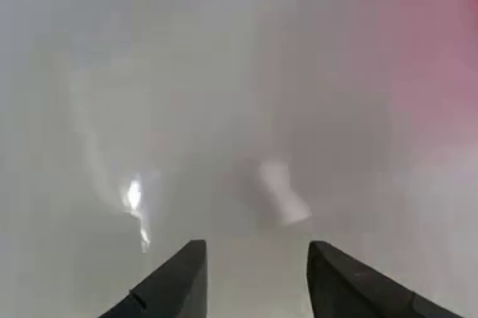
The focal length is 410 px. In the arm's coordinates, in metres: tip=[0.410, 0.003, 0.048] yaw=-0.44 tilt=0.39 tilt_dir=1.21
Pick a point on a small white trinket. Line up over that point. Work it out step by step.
Small white trinket: at (278, 194)
Where the gripper would land: (260, 249)
Error right in the image ~ 0.006 m
Error up in the image ~ 0.022 m
Image right, in the arm's axes = (cos(yaw), sin(yaw)) = (cos(-0.44), sin(-0.44)) = (0.905, -0.426)
Image up, in the arm's axes = (-sin(yaw), cos(yaw)) = (0.426, 0.905)
Move = error right * image right + error up * image up = 0.006 * (0.905, -0.426) + 0.022 * (0.426, 0.905) = (0.015, 0.017) m
New position = tip + move = (0.410, 0.003) + (0.015, 0.017) = (0.425, 0.020) m
Length of the move = sqrt(0.015**2 + 0.017**2) = 0.023 m
Lined up to begin with (within 0.02 m)? 0.023 >= 0.02, so no
